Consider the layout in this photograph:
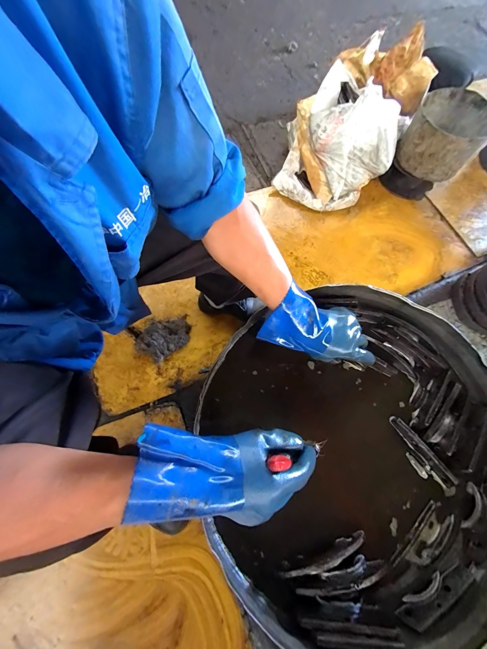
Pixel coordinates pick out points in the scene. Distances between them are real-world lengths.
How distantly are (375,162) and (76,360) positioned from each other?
4.304 feet

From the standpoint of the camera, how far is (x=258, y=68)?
138.9cm

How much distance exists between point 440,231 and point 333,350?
109.2 cm

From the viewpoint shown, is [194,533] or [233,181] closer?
[233,181]

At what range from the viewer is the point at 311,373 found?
0.533 m

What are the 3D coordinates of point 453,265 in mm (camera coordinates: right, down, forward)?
(878, -247, 1077)

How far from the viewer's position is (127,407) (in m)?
0.814

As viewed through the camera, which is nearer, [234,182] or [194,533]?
[234,182]

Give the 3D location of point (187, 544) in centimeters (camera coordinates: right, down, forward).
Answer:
(-16.0, 62.6, 73.3)

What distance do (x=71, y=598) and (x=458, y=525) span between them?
984 mm

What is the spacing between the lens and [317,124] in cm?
103.4

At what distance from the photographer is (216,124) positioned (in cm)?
28.1

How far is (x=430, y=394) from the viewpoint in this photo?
526 mm

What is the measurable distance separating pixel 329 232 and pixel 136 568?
1335 mm

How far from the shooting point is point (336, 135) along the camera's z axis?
102.8 centimetres

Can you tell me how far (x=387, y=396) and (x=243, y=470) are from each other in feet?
1.284

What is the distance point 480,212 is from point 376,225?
50.6 centimetres

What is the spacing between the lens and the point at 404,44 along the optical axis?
97.2 centimetres

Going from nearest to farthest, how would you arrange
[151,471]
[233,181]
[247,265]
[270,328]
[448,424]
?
1. [151,471]
2. [233,181]
3. [247,265]
4. [270,328]
5. [448,424]

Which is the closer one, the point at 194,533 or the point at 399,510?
the point at 399,510

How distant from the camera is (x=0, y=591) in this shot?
0.726 meters

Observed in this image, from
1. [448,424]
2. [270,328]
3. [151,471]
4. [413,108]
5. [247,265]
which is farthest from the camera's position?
[413,108]

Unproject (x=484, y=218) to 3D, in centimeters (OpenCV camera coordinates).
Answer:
(110.6, -48.8, 118.2)
